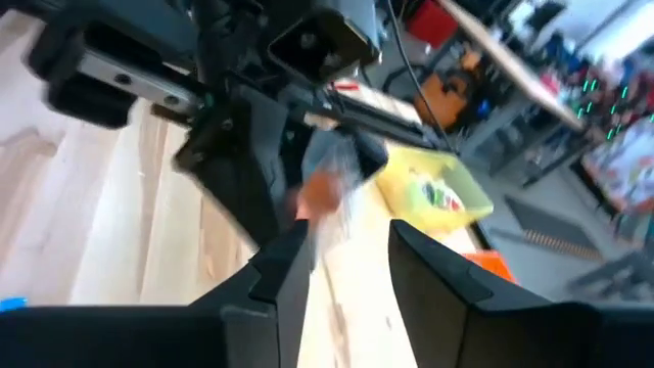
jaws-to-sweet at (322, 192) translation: Left 1 cm; up 0 cm; forward 4 cm
